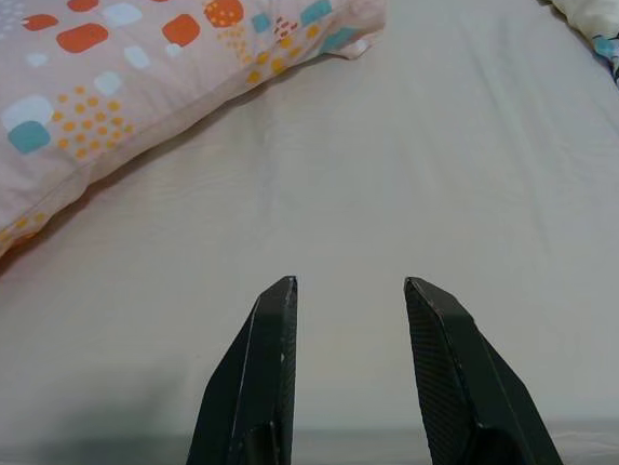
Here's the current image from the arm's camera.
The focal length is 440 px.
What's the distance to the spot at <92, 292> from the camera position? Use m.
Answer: Approximately 0.363 metres.
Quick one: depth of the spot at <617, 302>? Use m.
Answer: I'd estimate 0.388 metres.
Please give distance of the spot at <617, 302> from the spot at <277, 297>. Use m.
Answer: Best guess: 0.409 metres.
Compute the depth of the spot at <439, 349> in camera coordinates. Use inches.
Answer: About 3.3 inches.
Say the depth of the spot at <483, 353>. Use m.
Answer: Looks like 0.079 metres.
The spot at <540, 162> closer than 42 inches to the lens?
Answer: yes
